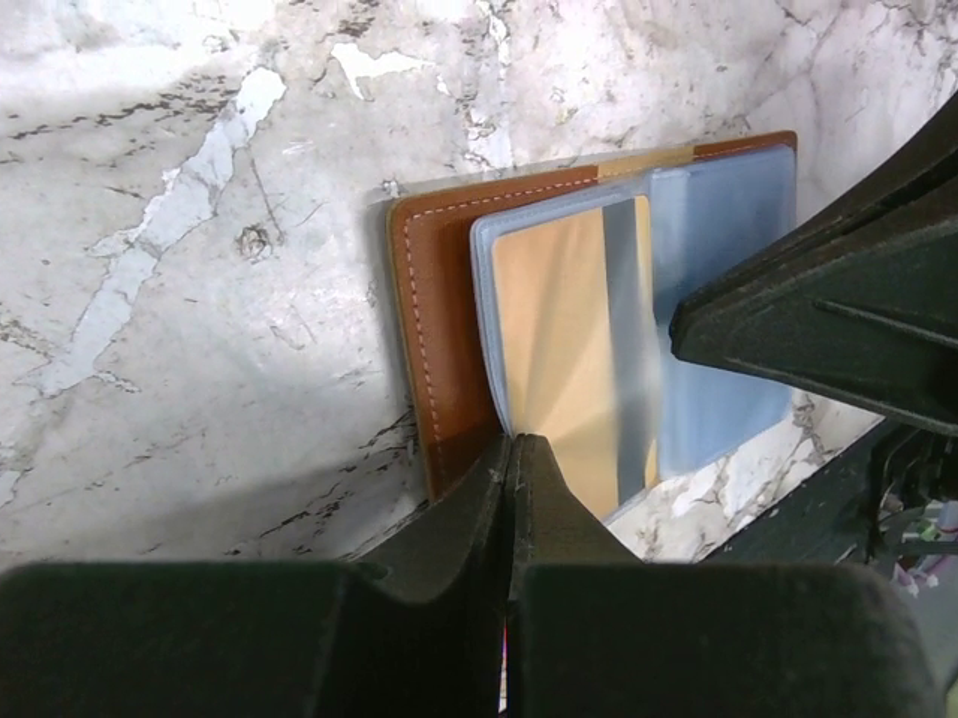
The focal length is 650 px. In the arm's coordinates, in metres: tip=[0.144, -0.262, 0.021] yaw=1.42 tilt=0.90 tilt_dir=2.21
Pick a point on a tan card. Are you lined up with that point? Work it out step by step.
Tan card: at (557, 329)
Where the gripper would land if lowered vertically: (477, 429)
Error right in the picture: about 0.013 m
Error up in the picture: about 0.025 m
Picture right, in the arm's axes = (cos(yaw), sin(yaw)) = (cos(1.42), sin(1.42)) = (0.150, 0.989)
Picture up, in the arm's axes = (-sin(yaw), cos(yaw)) = (-0.989, 0.150)
Move = error right * picture right + error up * picture up = 0.013 * (0.150, 0.989) + 0.025 * (-0.989, 0.150) = (-0.023, 0.017) m
Goal = tip + move = (0.144, -0.262) + (-0.023, 0.017) = (0.121, -0.245) m
Distance to move = sqrt((-0.023)^2 + 0.017^2) = 0.029 m
Lined up (within 0.02 m)? 0.029 >= 0.02, so no
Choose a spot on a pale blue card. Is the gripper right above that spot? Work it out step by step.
Pale blue card: at (722, 225)
Where the gripper would land if lowered vertically: (477, 429)
Error right in the picture: about 0.079 m
Error up in the picture: about 0.046 m
Picture right, in the arm's axes = (cos(yaw), sin(yaw)) = (cos(1.42), sin(1.42)) = (0.150, 0.989)
Picture up, in the arm's axes = (-sin(yaw), cos(yaw)) = (-0.989, 0.150)
Move = error right * picture right + error up * picture up = 0.079 * (0.150, 0.989) + 0.046 * (-0.989, 0.150) = (-0.034, 0.085) m
Goal = tip + move = (0.144, -0.262) + (-0.034, 0.085) = (0.110, -0.177) m
Distance to move = sqrt((-0.034)^2 + 0.085^2) = 0.092 m
Lined up (within 0.02 m)? 0.092 >= 0.02, so no
